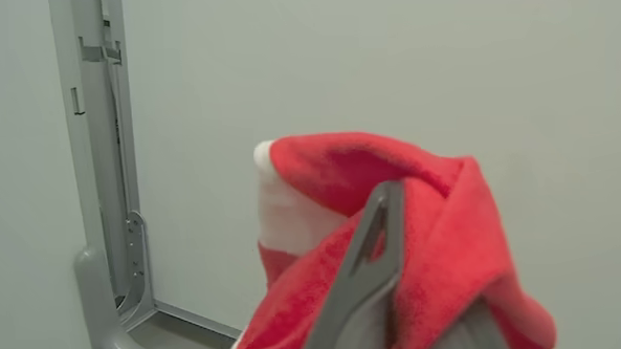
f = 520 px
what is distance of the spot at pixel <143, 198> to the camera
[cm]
85
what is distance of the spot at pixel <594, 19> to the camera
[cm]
46
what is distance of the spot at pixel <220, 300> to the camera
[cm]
85
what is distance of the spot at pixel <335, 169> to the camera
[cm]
13
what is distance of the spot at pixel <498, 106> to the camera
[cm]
54
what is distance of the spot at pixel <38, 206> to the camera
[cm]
67
